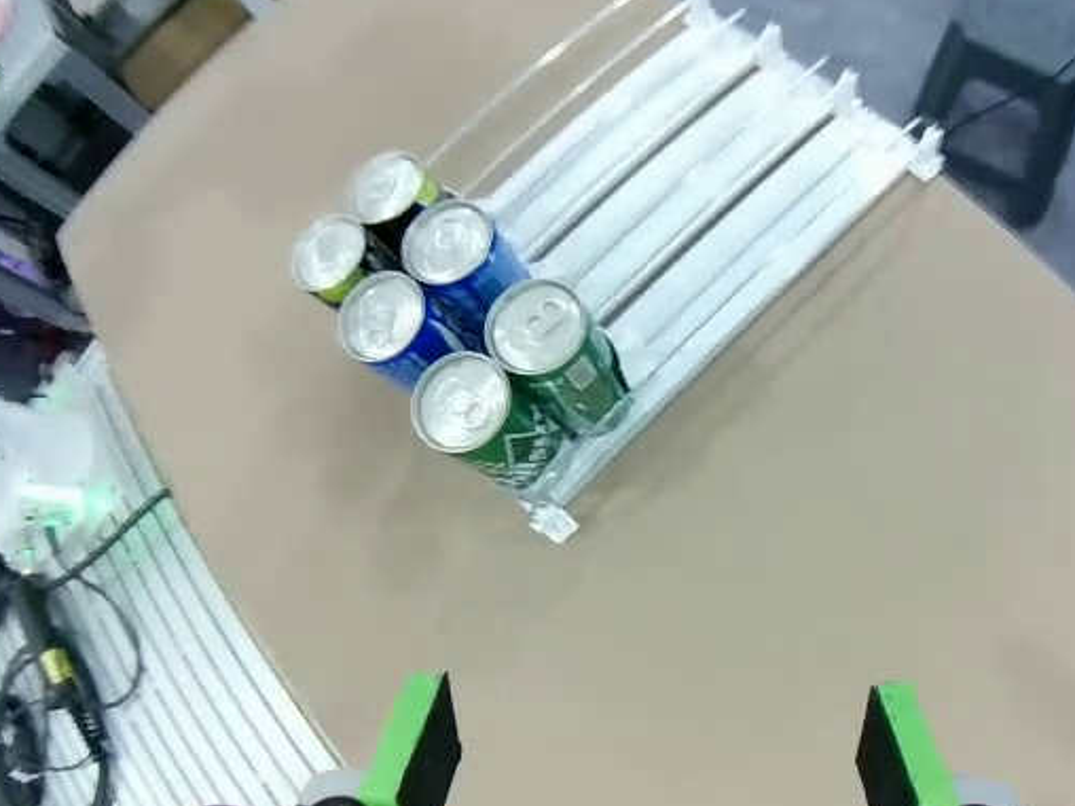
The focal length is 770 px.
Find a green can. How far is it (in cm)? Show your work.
Pixel: (542, 333)
Opposite edges: (525, 386), (591, 320)
Apparent size = sqrt((591 - 525)**2 + (386 - 320)**2) = 93 px
Physical size ~ 4.7 cm
Distance = focal length * physical size / apparent size = 770 * 4.7 / 93 = 38.9 cm
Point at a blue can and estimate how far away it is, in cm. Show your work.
Pixel: (458, 252)
Opposite edges: (434, 295), (502, 239)
Apparent size = sqrt((502 - 434)**2 + (295 - 239)**2) = 88 px
Physical size ~ 4.7 cm
Distance = focal length * physical size / apparent size = 770 * 4.7 / 88 = 41.1 cm
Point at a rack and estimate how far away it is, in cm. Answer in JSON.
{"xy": [682, 199], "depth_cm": 51.9}
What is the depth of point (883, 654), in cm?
44.8
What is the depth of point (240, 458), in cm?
55.4
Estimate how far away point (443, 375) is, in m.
0.377
